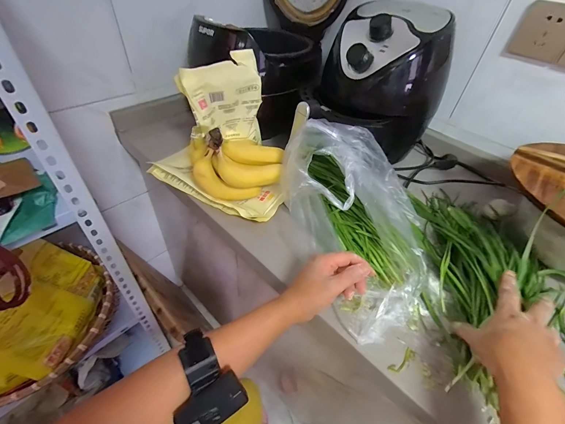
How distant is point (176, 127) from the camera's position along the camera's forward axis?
0.781 metres

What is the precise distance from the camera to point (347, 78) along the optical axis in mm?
570

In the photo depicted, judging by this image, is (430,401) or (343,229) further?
(343,229)

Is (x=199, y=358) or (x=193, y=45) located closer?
(x=199, y=358)

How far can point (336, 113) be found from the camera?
58.8 centimetres

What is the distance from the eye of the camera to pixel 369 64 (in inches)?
20.91

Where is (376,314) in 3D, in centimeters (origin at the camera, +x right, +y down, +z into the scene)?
(13.7, 14.9, 40.7)

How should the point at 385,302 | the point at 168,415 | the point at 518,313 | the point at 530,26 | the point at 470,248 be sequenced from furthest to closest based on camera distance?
1. the point at 530,26
2. the point at 470,248
3. the point at 385,302
4. the point at 518,313
5. the point at 168,415

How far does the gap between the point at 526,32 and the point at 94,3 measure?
0.887 metres

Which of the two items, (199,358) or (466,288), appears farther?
(466,288)

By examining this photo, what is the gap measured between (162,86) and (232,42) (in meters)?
0.434

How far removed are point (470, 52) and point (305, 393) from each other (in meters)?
1.055

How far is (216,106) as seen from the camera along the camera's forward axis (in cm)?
54.1

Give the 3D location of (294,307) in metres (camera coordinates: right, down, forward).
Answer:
(0.015, 0.123, 0.361)

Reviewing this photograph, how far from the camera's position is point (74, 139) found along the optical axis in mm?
646

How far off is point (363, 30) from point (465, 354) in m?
0.574

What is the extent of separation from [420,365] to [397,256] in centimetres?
14.8

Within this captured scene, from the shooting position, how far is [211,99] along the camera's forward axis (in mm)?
528

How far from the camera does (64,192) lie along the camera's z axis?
0.429 metres

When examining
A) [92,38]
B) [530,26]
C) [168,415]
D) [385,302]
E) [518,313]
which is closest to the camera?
[168,415]

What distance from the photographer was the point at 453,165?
67.5 cm

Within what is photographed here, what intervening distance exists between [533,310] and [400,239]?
177 mm

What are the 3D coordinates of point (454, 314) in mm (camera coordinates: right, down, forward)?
(260, 155, 424)
